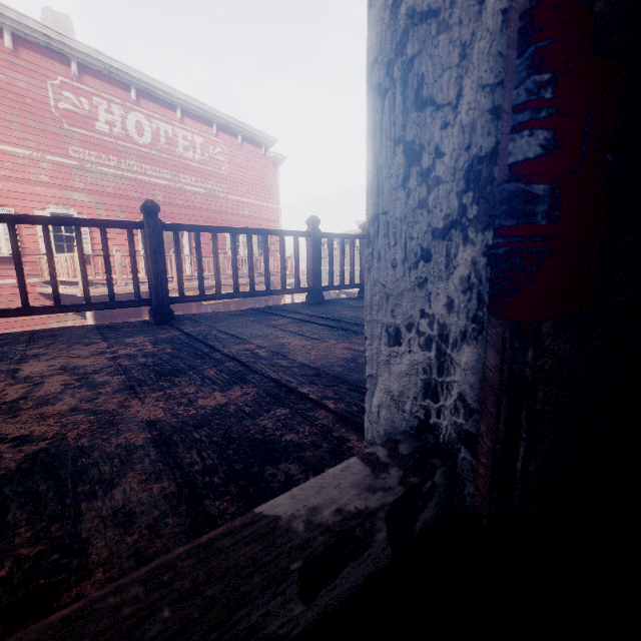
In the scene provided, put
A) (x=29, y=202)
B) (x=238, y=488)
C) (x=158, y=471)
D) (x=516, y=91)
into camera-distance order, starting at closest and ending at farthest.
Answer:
(x=516, y=91) → (x=238, y=488) → (x=158, y=471) → (x=29, y=202)

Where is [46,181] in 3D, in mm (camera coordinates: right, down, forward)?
(-9061, -4588, 10602)

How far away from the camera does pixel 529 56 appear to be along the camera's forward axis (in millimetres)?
307

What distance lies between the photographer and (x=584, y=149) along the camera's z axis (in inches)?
13.7

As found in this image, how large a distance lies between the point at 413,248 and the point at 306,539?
45cm

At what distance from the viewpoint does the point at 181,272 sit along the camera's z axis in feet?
10.5

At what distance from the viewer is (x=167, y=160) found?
46.3 ft

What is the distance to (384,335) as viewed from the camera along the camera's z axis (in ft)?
2.06

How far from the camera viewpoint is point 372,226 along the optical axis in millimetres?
619

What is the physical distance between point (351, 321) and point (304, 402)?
1.72 m

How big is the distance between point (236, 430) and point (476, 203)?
94 centimetres

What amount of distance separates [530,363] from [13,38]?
1584cm

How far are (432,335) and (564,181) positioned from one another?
282 millimetres

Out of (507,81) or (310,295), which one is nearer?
(507,81)

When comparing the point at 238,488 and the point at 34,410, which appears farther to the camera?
the point at 34,410

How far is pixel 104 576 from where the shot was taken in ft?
1.79

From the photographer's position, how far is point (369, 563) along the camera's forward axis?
417mm

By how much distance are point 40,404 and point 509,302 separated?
1602 millimetres

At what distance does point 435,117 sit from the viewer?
1.62ft

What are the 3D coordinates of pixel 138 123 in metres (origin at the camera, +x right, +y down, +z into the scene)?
(-7.35, -7.95, 12.95)

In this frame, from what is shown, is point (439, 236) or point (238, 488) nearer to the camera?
point (439, 236)

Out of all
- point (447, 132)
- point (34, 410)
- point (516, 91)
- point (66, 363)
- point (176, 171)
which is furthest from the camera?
point (176, 171)

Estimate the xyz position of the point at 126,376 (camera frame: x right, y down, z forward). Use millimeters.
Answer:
(-946, 271, 1564)
